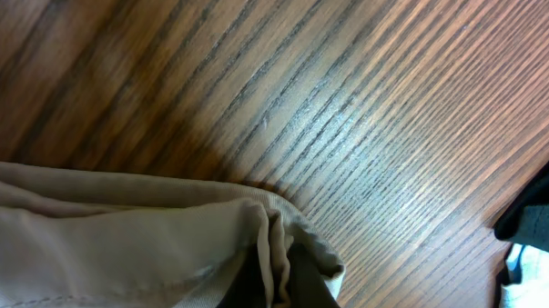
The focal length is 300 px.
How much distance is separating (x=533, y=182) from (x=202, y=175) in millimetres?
144

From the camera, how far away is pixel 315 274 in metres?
0.070

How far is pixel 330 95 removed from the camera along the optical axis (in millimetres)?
82

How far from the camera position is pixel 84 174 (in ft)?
0.242

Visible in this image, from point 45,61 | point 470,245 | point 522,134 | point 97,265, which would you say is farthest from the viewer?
point 470,245

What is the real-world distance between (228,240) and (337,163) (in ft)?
0.136

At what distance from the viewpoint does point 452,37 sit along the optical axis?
8.4 centimetres

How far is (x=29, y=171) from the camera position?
0.232 ft

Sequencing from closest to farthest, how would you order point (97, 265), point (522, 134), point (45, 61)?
point (45, 61) → point (97, 265) → point (522, 134)

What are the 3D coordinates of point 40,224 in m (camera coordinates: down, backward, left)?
(0.018, -0.077, 0.061)

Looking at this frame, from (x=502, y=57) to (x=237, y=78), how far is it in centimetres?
8.5

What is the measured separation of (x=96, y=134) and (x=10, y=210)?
2.9 cm

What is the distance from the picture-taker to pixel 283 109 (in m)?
0.081

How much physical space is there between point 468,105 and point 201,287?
0.353 ft

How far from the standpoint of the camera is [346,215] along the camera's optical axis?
0.107 meters

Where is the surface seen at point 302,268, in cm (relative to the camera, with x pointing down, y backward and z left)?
(2.9, -7.4, -0.7)

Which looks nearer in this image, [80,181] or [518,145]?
[80,181]

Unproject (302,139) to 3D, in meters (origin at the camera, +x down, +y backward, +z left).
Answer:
(-0.004, -0.087, -0.008)

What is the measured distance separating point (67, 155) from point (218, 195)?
3.8 centimetres

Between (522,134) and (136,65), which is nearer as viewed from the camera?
(136,65)

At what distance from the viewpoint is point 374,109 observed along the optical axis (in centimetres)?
8.8

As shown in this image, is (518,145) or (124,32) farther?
(518,145)

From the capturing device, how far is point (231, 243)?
0.092 meters
